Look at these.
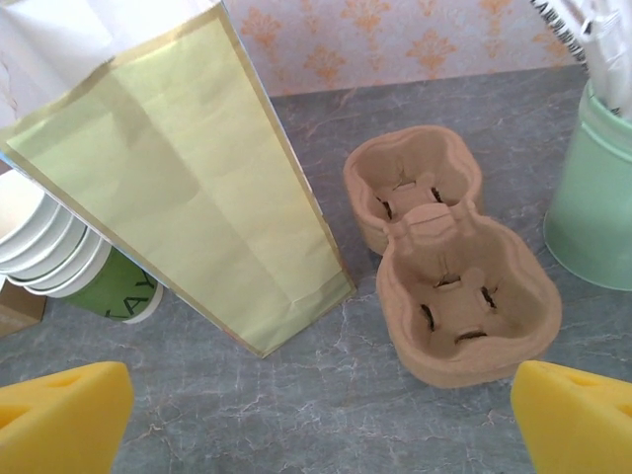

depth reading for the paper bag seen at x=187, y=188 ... 20.3 centimeters
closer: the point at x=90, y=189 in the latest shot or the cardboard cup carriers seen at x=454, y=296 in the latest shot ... the point at x=90, y=189 in the latest shot
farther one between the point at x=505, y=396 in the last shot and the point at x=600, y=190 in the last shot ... the point at x=505, y=396 in the last shot
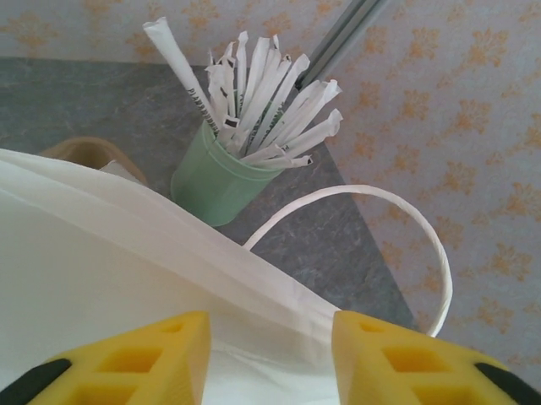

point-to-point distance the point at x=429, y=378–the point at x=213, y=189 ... 33.2 centimeters
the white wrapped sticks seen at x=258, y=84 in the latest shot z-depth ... 35.5 centimeters
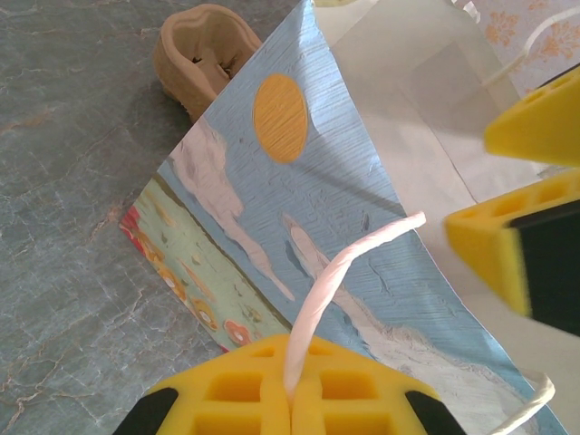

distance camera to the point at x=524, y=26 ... 56.0 centimeters
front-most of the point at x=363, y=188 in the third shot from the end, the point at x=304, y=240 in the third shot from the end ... the point at x=304, y=240 in the third shot from the end
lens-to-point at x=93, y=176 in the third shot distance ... 31.2 centimeters
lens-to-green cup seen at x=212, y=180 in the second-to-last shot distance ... 36.4 centimeters
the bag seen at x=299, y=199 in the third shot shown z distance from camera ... 14.8 centimeters
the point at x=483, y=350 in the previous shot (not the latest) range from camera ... 53.4 centimeters
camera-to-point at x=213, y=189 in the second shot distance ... 37.4 centimeters
